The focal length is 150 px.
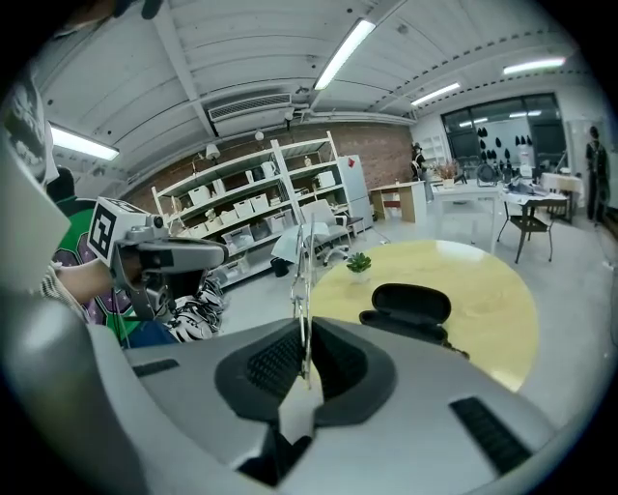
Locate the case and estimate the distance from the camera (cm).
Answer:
[409,305], 25.7 cm

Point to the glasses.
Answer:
[301, 275]

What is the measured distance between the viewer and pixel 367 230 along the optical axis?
288.3 cm

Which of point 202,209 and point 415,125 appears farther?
point 415,125

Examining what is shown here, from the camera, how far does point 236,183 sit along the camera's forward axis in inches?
94.86

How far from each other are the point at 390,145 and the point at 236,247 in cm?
469.3

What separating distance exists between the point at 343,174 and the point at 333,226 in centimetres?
100.4

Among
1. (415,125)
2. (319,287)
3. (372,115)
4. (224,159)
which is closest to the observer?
(319,287)

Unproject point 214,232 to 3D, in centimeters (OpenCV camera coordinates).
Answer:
(-154.5, -19.7, 216.9)

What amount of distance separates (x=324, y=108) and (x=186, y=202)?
326.1 centimetres

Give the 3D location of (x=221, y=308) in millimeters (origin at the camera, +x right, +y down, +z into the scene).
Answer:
(-1182, 882, 1725)

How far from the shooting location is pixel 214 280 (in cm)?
205.8

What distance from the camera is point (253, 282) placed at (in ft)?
7.46

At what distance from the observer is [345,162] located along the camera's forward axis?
239.8 centimetres

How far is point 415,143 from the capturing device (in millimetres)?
3279

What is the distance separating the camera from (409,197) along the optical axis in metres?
2.35

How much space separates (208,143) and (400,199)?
3836mm

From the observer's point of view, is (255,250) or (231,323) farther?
(255,250)

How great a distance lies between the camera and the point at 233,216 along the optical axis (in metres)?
2.00
